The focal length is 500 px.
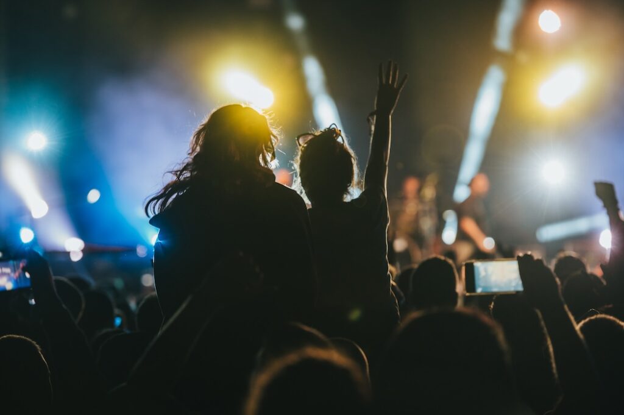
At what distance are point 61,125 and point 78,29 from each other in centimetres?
206

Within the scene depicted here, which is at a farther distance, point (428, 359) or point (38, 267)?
point (38, 267)

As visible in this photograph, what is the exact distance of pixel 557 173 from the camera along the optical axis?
42.6 ft

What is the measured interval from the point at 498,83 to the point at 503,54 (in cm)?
160

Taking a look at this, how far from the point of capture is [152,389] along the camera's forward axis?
1200 millimetres

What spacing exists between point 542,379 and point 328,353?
870mm

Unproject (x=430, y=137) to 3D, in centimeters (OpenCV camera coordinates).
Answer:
(404, -239, 1705)

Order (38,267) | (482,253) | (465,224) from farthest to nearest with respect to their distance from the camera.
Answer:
(465,224), (482,253), (38,267)

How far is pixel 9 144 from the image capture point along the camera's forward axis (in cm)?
993

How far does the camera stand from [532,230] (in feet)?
57.5

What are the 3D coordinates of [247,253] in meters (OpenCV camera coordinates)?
(-0.21, 0.15, 1.64)

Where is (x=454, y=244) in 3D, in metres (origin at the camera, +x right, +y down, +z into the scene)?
(2.39, 0.61, 8.35)

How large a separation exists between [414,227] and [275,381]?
10.7m

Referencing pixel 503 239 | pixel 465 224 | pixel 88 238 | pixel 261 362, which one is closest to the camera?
pixel 261 362

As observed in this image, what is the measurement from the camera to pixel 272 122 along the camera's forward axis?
2621 mm

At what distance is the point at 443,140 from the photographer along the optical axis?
17375mm

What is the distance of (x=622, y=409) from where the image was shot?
1455mm

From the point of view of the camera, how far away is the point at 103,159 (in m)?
11.5

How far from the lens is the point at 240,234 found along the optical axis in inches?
69.0

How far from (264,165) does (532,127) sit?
12.7 meters

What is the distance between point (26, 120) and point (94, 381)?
963 centimetres

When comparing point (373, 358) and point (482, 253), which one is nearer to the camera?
point (373, 358)

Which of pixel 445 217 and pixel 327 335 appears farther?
pixel 445 217
